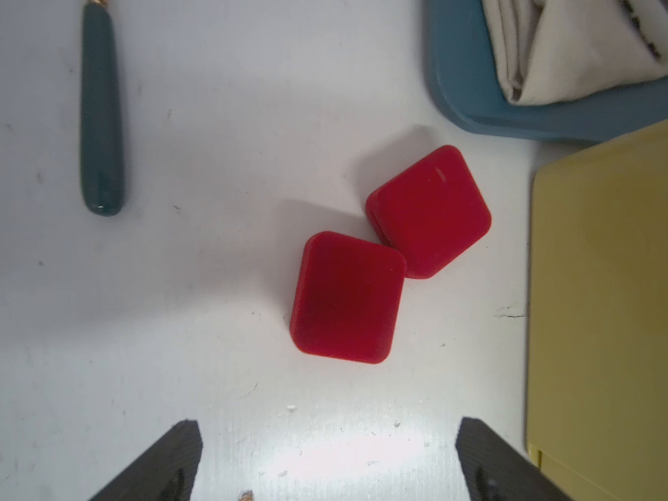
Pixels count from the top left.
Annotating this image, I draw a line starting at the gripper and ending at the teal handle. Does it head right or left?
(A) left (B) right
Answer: (A) left
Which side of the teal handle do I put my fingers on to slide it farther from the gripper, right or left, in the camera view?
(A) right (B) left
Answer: (A) right
